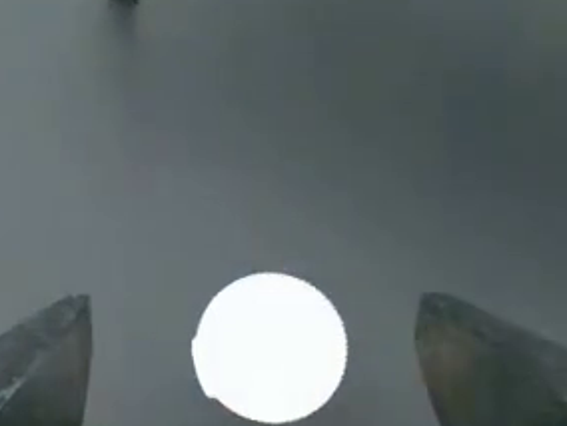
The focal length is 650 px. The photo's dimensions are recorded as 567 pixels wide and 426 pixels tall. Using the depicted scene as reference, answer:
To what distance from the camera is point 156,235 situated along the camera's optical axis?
0.184 metres

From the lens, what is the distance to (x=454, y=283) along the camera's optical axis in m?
0.183

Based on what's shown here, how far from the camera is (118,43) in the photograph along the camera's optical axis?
0.201 metres

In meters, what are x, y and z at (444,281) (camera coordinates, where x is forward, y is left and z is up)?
(0.183, -0.042, -0.018)

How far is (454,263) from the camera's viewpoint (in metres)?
0.185

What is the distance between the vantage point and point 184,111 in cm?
19.5

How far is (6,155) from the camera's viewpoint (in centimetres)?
19.0

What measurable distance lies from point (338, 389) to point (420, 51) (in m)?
0.103

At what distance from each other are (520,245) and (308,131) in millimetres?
66

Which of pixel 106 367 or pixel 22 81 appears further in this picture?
pixel 22 81

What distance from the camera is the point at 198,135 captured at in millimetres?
193

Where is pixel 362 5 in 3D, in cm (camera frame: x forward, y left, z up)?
(20.7, -2.4, 6.5)

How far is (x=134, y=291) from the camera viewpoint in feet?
0.589

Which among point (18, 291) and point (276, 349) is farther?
point (18, 291)

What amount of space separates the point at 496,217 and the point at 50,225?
4.98 inches

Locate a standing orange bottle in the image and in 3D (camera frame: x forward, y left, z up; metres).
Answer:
(270, 351), at (0.116, 0.003, -0.024)
